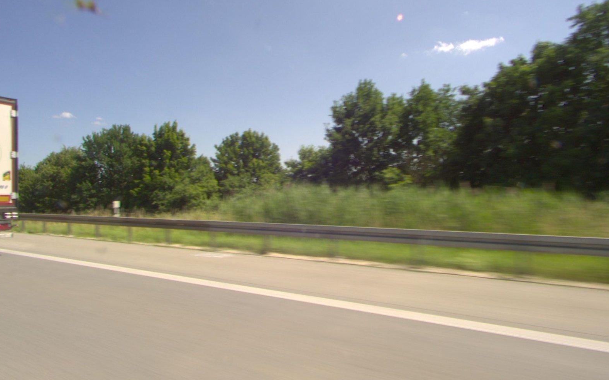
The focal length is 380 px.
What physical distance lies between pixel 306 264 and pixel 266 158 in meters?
34.9

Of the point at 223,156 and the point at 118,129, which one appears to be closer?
the point at 223,156

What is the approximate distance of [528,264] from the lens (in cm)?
763

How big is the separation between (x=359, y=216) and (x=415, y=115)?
78.2 feet

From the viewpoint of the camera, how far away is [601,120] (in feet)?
75.8

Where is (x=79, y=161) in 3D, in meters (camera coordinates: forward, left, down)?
(45.36, 27.51, -3.35)

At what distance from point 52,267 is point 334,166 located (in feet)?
102

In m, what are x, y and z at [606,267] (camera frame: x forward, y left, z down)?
(7.16, -5.54, 1.38)

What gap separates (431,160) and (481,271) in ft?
88.8

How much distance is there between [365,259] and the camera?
9.29 metres

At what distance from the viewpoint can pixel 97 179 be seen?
46982mm

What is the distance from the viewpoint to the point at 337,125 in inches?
1415

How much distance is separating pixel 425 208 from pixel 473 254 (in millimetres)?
3425

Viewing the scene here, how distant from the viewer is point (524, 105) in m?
26.3

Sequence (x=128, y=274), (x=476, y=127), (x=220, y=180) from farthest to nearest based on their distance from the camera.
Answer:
(x=220, y=180), (x=476, y=127), (x=128, y=274)

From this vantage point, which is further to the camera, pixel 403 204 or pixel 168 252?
pixel 403 204

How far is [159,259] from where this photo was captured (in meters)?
8.98

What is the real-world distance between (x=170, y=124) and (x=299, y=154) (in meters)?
17.3

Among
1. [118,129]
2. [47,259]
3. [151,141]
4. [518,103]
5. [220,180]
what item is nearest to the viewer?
[47,259]

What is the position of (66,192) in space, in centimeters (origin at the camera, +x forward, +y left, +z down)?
(4638, 2975, 29)

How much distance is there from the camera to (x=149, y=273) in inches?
290

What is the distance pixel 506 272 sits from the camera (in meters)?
7.93

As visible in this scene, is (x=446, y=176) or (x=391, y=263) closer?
(x=391, y=263)
